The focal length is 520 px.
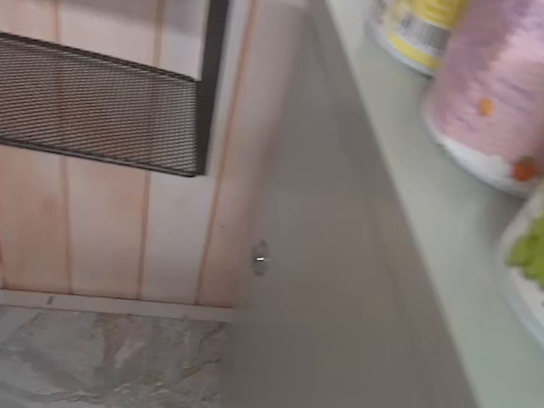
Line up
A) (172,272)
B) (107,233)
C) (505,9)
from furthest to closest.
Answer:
(172,272)
(107,233)
(505,9)

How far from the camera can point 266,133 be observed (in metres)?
0.49

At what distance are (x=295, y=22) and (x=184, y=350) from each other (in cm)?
30.6

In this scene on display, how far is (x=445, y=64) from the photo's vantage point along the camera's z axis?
0.698 ft

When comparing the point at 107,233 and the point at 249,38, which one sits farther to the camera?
the point at 107,233

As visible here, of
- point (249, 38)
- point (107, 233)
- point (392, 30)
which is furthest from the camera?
point (107, 233)

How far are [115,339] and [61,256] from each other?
0.326ft

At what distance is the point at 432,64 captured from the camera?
24.7cm

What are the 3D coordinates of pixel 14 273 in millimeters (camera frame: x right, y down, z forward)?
(-267, 71, 549)

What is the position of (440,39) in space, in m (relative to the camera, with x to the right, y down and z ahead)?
(0.075, -0.066, 0.241)

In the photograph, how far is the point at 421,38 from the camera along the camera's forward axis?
0.24 m

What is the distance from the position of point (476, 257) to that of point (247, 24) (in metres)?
0.32

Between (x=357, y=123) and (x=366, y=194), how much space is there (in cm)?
3.5

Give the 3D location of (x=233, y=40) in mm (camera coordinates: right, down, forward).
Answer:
(-29, -117, 443)

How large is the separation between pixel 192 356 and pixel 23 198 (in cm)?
21.1

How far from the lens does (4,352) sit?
0.48 meters

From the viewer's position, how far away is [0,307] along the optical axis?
51.5 centimetres

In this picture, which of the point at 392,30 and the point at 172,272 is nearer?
the point at 392,30

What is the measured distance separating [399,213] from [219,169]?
0.35 m

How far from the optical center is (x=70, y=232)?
0.53 metres

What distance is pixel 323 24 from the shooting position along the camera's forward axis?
0.29m

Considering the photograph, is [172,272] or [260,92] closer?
[260,92]

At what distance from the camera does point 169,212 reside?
52.6 cm
